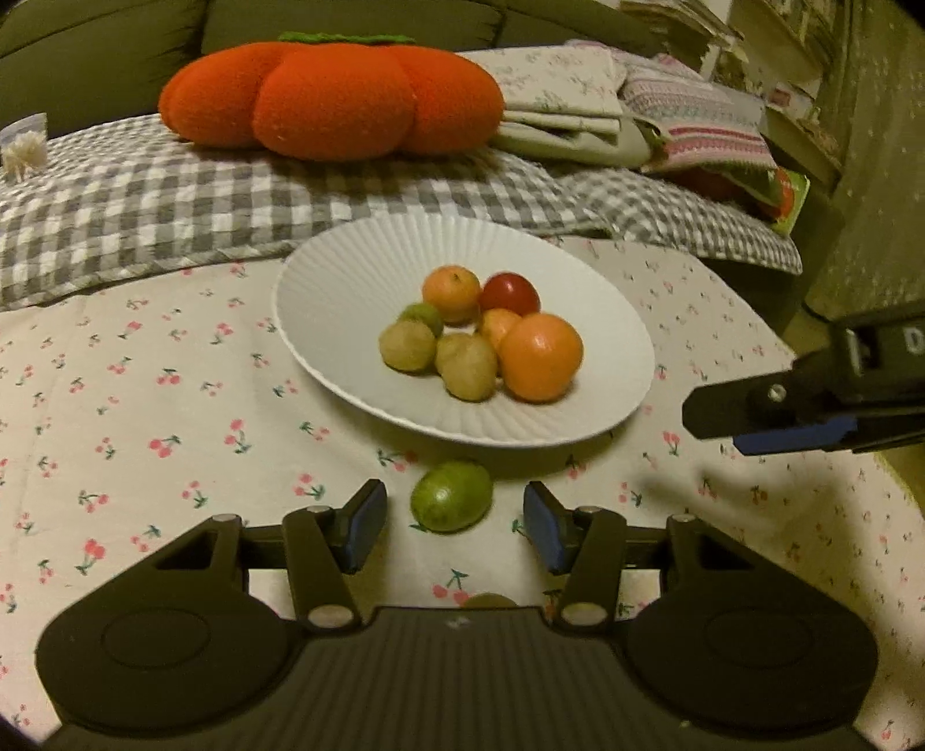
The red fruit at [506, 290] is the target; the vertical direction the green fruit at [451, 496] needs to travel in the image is up.
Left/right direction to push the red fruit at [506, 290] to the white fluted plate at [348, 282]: left.
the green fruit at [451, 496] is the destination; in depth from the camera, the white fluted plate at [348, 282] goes closer
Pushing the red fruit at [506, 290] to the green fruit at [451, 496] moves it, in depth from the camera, closer
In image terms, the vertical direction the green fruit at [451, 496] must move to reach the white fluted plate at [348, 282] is up.
